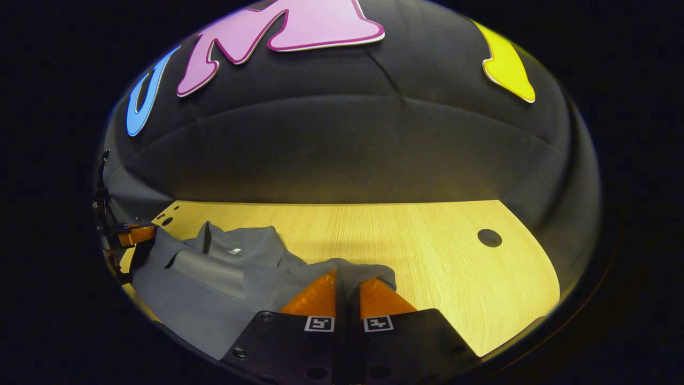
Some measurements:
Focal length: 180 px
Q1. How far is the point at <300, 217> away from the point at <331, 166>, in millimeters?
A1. 134 mm

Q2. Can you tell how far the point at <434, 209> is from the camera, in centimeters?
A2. Estimated at 31.5 cm.

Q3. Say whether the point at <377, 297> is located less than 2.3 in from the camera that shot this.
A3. no

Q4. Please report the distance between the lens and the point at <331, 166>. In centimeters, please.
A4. That's 28.2 cm.

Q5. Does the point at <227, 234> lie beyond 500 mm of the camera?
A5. no

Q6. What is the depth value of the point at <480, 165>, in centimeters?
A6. I'd estimate 24.4 cm.

